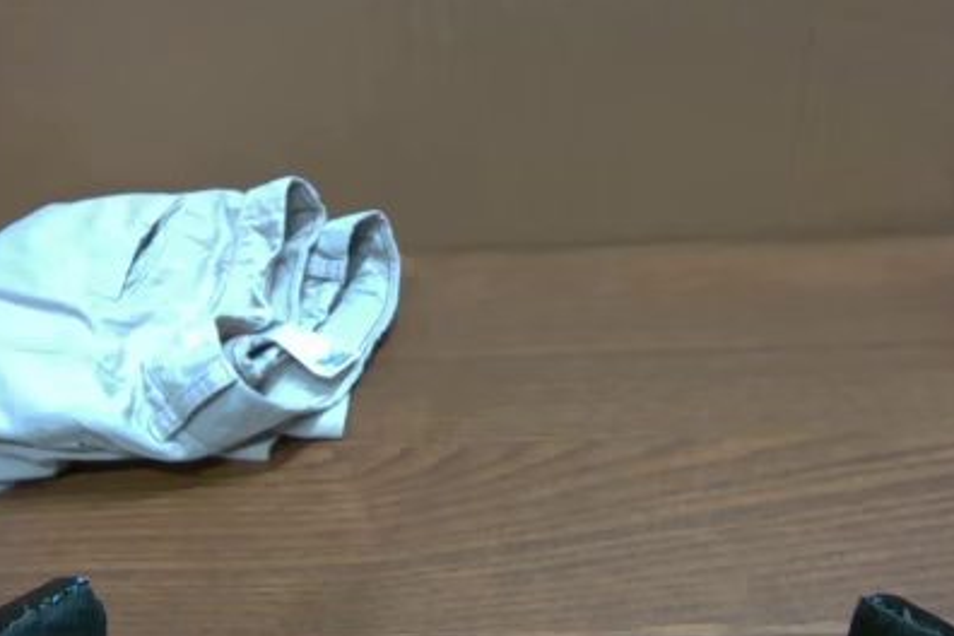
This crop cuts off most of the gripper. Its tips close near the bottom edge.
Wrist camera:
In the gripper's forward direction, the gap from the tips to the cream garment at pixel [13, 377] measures 9.9 inches.
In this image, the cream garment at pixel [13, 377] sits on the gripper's left.
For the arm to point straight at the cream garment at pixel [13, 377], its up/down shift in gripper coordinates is 4.0 inches down.
